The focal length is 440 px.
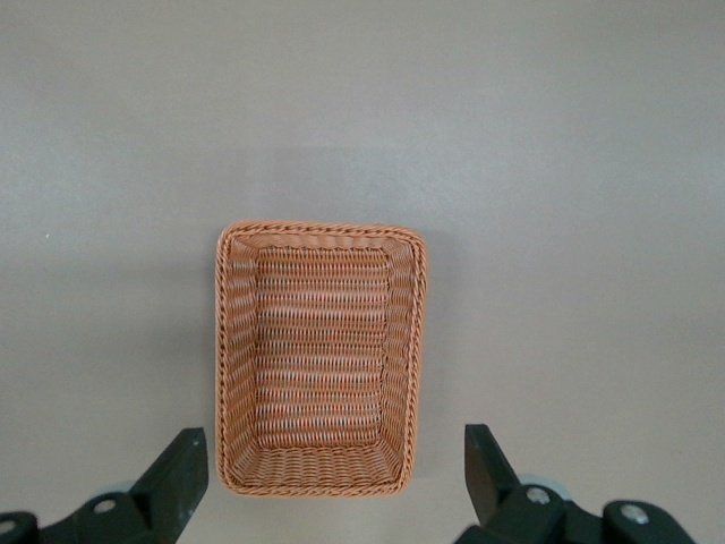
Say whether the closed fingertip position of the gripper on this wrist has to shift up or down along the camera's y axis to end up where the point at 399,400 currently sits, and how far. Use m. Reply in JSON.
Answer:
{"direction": "down", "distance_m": 0.102}

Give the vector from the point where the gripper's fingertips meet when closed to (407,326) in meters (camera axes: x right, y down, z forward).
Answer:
(0.062, 0.006, 0.376)

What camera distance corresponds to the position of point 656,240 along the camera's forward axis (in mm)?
588

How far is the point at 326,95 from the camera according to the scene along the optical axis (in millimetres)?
541

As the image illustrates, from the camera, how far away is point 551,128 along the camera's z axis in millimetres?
561

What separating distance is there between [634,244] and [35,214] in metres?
0.776

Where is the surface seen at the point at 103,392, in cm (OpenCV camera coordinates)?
(-34.4, 15.7, 57.2)

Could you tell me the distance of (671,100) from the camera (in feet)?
1.850

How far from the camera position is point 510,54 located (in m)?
0.546

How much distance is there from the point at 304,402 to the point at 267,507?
0.160m

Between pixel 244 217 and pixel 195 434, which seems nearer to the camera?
pixel 195 434

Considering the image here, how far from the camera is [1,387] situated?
0.562 meters

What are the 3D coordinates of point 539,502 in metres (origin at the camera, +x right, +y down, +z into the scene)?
(0.040, 0.053, 0.101)

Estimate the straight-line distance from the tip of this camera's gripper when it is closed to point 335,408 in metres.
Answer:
0.445

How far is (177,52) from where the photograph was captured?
1.722 ft

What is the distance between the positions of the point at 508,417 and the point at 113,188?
601 mm

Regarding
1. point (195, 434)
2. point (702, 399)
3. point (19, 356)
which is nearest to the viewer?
point (195, 434)

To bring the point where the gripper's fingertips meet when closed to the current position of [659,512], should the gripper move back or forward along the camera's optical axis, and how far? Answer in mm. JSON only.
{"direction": "back", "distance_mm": 70}

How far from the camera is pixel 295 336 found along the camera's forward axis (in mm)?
576

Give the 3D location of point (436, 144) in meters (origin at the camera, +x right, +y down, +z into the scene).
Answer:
(0.091, -0.164, 0.556)

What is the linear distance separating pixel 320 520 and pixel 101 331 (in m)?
0.392

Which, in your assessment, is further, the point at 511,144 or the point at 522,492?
the point at 511,144

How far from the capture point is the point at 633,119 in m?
0.565

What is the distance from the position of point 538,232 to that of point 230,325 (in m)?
0.411

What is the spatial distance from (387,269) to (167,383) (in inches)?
12.91

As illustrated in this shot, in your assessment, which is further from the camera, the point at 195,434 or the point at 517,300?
the point at 517,300

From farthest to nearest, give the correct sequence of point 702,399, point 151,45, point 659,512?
point 702,399 → point 151,45 → point 659,512
